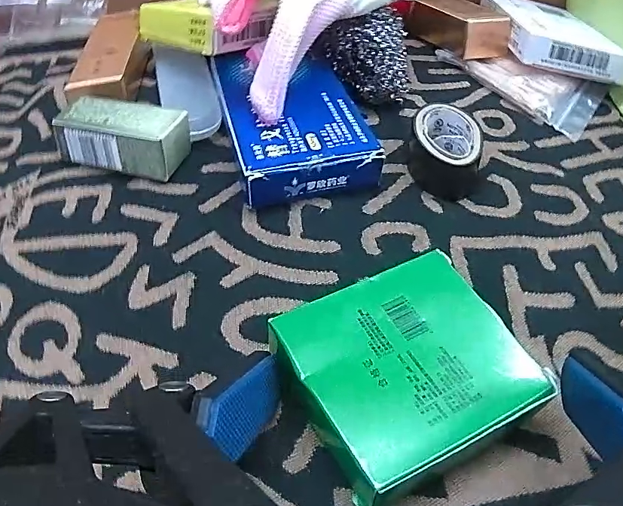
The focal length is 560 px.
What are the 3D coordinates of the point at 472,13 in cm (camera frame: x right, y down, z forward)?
(8.7, -13.6, 28.7)

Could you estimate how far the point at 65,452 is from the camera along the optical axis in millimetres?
82

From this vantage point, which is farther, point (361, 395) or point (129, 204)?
point (129, 204)

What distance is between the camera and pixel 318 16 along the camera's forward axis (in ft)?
0.715

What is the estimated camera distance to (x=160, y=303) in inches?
7.49

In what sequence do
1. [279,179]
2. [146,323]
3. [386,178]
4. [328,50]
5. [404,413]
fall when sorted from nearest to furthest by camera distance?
[404,413], [146,323], [279,179], [386,178], [328,50]

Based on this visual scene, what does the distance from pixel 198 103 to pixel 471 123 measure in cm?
12.7

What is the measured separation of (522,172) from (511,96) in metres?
0.059

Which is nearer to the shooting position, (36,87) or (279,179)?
(279,179)

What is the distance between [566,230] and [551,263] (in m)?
0.022

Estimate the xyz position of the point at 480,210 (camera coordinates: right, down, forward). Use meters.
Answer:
(0.068, -0.017, 0.220)

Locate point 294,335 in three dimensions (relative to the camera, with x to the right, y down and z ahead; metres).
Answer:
(-0.005, 0.022, 0.153)

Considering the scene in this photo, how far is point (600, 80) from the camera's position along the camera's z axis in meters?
0.269

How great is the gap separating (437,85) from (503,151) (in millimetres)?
62

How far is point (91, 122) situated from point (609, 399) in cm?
21.7

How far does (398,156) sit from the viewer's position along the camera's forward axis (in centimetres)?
24.3

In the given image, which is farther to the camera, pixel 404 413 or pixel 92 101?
pixel 92 101

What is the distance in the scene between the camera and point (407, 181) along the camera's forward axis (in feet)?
0.762

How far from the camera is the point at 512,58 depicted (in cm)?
28.9

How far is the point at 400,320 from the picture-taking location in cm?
15.3

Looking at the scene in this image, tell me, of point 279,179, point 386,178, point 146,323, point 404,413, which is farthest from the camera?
point 386,178

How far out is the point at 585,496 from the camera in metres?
0.061
